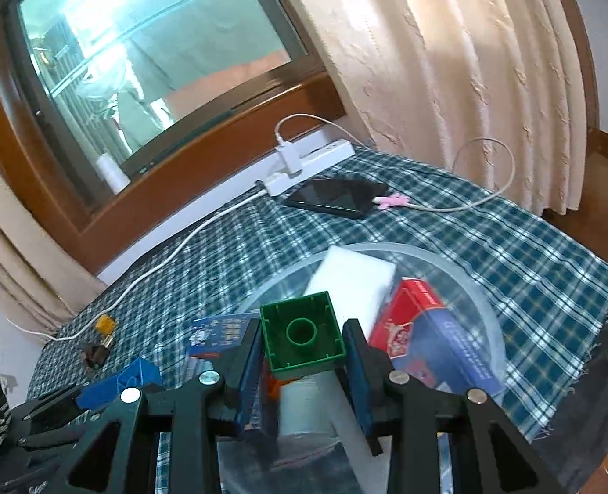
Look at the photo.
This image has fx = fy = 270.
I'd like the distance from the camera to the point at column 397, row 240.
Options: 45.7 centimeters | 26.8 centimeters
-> 26.8 centimeters
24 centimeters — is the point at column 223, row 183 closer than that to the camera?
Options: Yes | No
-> No
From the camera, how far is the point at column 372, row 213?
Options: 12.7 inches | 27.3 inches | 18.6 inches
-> 12.7 inches
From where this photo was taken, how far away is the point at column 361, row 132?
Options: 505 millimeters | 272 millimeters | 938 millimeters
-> 505 millimeters
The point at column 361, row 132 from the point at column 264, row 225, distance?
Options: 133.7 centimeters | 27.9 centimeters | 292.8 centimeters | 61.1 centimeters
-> 27.9 centimeters
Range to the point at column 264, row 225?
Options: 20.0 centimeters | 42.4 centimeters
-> 42.4 centimeters
